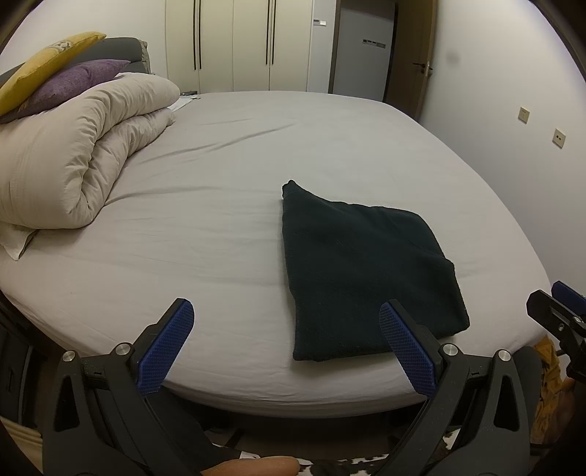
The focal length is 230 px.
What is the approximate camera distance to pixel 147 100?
583 millimetres

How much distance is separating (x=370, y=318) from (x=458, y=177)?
2.195ft

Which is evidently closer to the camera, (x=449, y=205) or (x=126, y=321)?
(x=126, y=321)

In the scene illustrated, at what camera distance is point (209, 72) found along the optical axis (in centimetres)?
192.3

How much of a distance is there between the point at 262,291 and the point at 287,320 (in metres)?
0.052

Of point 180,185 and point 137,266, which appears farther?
point 180,185

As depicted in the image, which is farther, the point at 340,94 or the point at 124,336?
the point at 340,94

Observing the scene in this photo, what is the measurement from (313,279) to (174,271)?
0.203 meters

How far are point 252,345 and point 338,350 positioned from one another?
0.315ft

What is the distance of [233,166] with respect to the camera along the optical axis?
534mm

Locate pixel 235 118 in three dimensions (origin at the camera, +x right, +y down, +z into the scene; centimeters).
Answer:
(-21.2, -50.4, 84.4)

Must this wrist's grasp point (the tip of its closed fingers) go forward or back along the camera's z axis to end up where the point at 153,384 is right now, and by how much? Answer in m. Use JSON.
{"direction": "back", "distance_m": 0.070}

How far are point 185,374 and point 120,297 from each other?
6.37 inches

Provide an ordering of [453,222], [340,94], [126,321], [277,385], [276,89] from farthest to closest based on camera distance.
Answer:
1. [340,94]
2. [276,89]
3. [453,222]
4. [126,321]
5. [277,385]

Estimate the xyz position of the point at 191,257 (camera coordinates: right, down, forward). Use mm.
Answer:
(-144, 30, 327)

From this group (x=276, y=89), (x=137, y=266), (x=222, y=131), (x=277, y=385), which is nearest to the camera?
(x=277, y=385)

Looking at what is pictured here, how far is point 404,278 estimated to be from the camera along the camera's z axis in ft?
0.856

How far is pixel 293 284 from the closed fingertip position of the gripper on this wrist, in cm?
13.3

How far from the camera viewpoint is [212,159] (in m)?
0.570

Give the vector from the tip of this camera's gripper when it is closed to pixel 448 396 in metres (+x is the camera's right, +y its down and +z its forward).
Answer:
(0.049, 0.012, -0.089)

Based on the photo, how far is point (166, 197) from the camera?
1.441 ft

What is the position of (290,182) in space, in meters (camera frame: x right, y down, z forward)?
(0.008, -0.105, 0.419)

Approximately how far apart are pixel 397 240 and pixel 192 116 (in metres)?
1.051

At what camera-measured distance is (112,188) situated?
47.9 centimetres

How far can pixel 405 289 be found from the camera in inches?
9.82

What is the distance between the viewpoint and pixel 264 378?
210 mm

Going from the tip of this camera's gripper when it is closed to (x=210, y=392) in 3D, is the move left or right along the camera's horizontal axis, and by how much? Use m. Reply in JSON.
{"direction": "left", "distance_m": 0.083}
